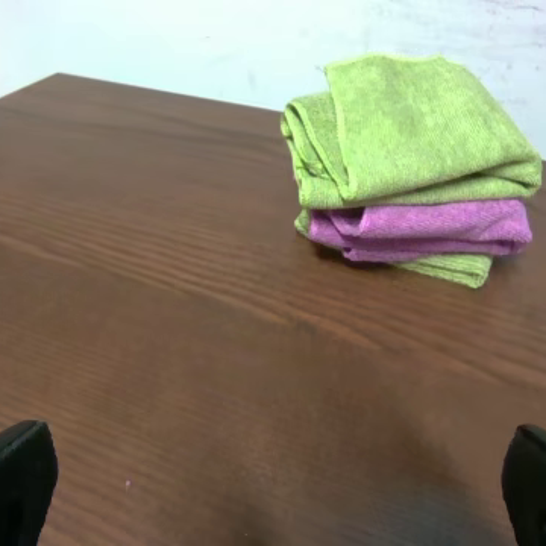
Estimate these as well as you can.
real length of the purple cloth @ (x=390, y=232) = 14.8 cm
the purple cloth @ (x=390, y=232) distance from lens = 32.1 cm
